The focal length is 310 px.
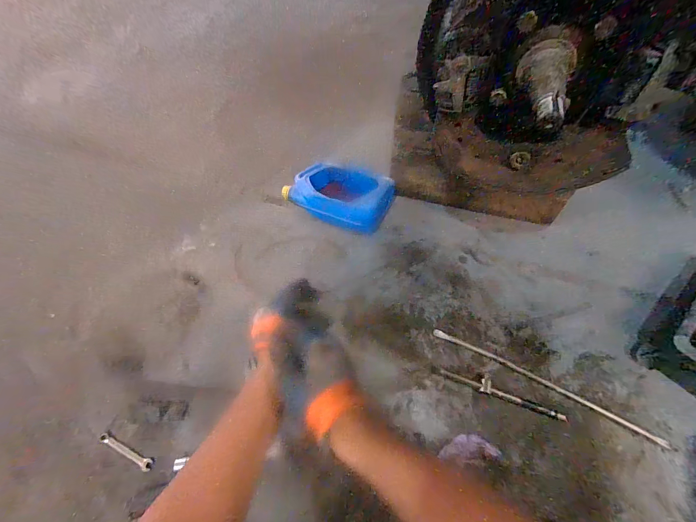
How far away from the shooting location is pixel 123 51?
2.606 ft

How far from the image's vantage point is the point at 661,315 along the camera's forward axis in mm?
367

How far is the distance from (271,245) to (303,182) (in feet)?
0.69

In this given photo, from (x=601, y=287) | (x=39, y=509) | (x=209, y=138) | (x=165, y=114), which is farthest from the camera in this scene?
(x=209, y=138)

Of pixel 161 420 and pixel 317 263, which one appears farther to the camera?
pixel 317 263

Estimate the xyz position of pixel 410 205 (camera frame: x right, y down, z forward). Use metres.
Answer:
(0.162, -0.144, 0.791)

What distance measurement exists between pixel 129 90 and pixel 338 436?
1.02 meters

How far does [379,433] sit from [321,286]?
0.40 meters

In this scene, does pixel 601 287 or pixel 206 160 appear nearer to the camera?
pixel 601 287

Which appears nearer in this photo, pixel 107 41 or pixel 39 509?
pixel 39 509

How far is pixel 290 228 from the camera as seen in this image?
908 millimetres

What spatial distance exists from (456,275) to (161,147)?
929 millimetres

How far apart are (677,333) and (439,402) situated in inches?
15.08

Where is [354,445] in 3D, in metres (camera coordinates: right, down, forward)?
(0.013, 0.357, 0.591)

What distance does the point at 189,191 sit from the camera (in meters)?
0.98

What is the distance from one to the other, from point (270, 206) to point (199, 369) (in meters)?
0.55

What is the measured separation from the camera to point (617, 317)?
41.7cm

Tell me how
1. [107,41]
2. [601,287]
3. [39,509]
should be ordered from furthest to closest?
1. [107,41]
2. [39,509]
3. [601,287]

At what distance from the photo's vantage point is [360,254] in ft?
2.84

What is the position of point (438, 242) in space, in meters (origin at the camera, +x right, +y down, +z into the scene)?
(0.220, -0.044, 0.739)

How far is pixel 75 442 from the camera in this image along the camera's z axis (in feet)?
1.96

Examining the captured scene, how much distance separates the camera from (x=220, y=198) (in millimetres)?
1015

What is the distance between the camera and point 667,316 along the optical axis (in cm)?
36.0
